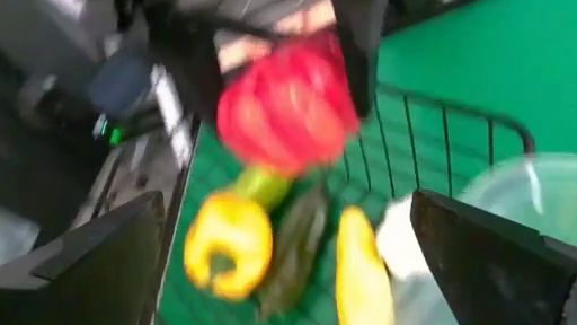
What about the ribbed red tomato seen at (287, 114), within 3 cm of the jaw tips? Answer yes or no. No
